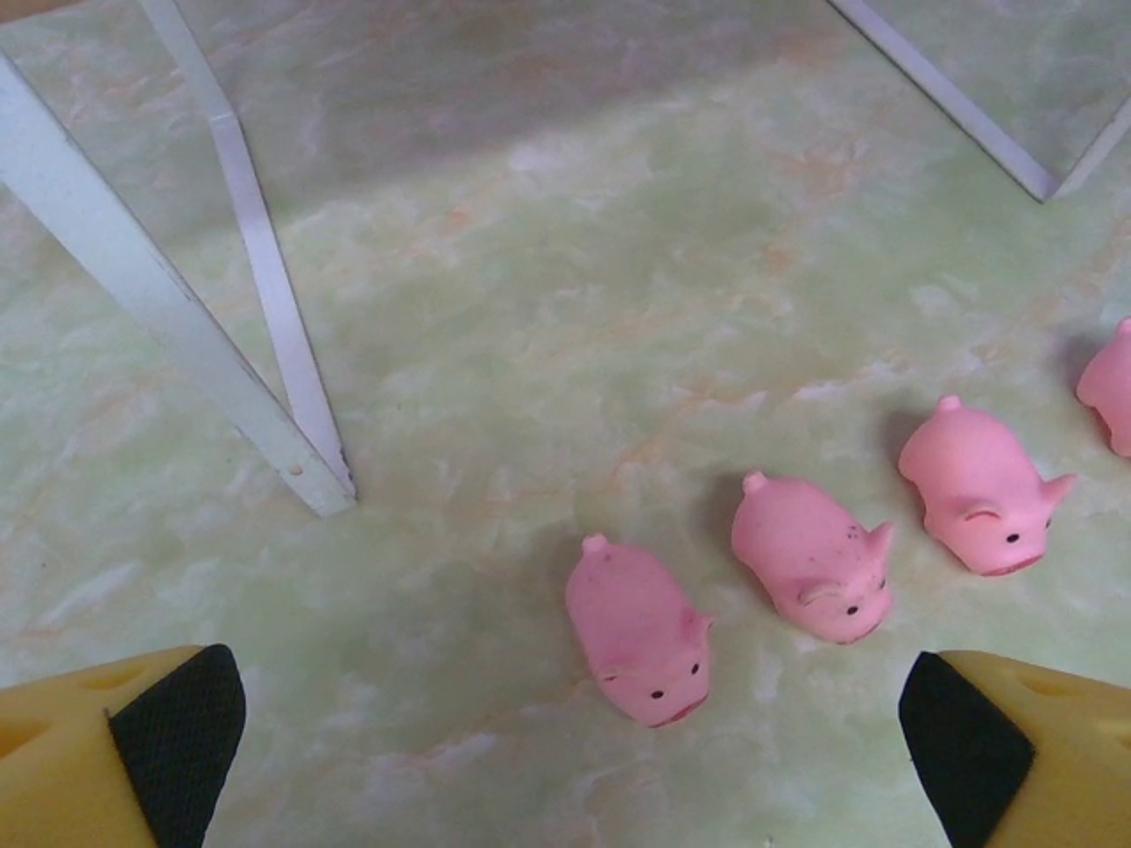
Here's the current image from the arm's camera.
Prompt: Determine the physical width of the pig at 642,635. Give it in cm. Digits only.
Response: 3.0

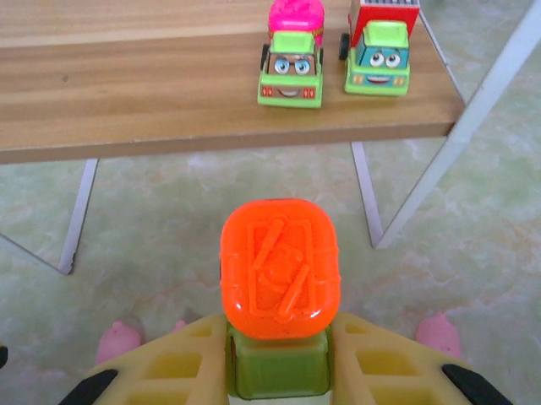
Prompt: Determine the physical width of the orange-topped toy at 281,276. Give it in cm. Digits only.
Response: 2.4

